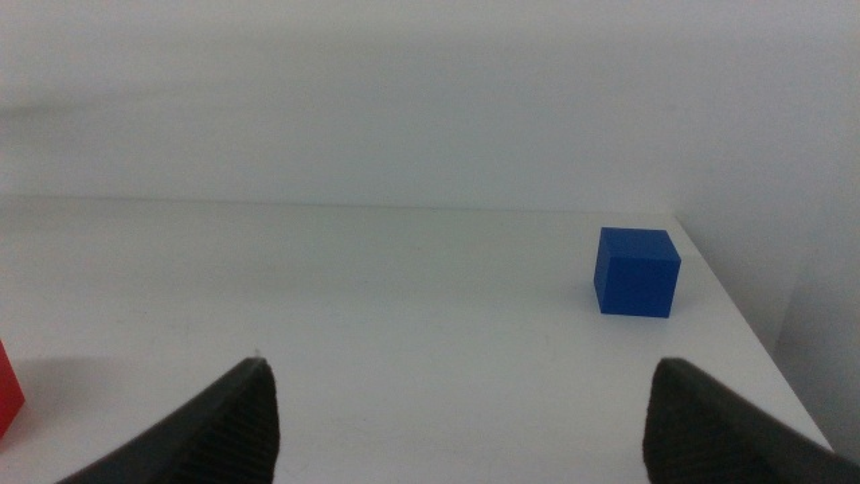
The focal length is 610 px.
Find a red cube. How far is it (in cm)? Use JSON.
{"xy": [10, 389], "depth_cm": 35.4}
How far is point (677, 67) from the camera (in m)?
0.580
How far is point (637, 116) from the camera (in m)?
0.604
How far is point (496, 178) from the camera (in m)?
0.641
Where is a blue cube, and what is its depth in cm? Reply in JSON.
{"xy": [637, 268], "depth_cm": 45.2}
